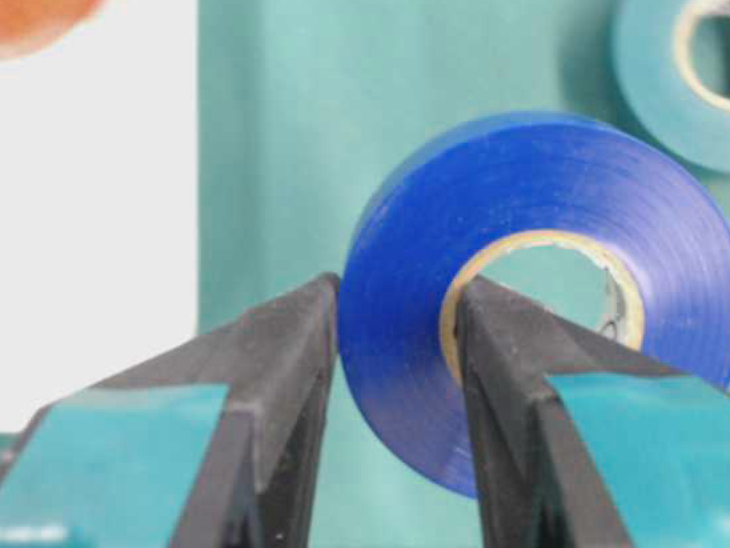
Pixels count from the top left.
Question: How far is pixel (638, 10) to pixel (621, 451) (centimeters)? Digits only.
Answer: 21.4

Question: How far is pixel (325, 483) to pixel (373, 175) (centimeters)? Digits only.
Answer: 9.6

Question: How far is pixel (410, 407) to pixel (562, 343) (centimeters)? Digits only.
Answer: 4.5

Question: Distance from camera: which is greater, pixel (638, 10) or pixel (562, 343)?
Answer: pixel (638, 10)

Question: Guess how far pixel (325, 483) is from the lens. Measure in centimeters. Digits only.
Answer: 26.1

